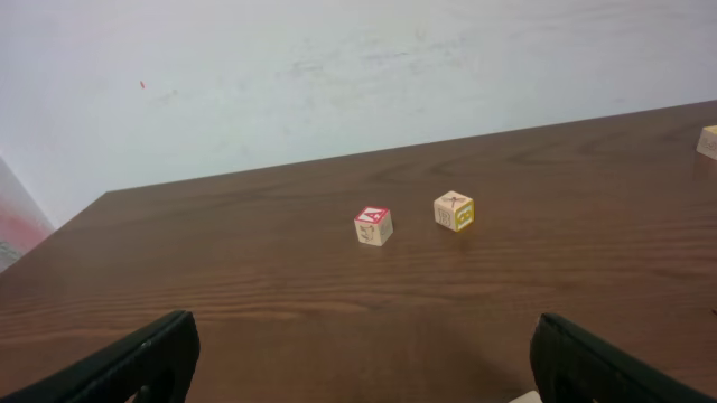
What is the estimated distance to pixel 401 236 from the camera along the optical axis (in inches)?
15.86

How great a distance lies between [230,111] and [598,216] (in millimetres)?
557

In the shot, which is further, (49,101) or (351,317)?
(49,101)

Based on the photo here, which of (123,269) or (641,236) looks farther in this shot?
(123,269)

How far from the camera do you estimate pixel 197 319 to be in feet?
1.142

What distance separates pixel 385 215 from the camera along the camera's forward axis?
1.272ft

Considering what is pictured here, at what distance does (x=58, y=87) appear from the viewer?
24.27 inches

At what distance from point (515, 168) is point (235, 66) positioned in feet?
1.491

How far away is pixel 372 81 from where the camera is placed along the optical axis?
1.914 feet

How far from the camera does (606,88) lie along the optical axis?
0.567m

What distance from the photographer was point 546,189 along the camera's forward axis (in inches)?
16.91

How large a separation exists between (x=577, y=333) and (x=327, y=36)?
56.2cm

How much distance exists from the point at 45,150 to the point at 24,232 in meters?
0.190

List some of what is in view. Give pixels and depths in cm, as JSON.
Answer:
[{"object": "cube", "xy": [373, 225], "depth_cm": 38.2}]

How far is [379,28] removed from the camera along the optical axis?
0.546 metres

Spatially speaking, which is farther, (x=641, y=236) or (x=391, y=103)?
(x=391, y=103)

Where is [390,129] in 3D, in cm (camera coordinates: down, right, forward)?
(-12.3, 4.9, 62.0)

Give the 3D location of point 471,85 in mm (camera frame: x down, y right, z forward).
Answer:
(-185, 175, 577)
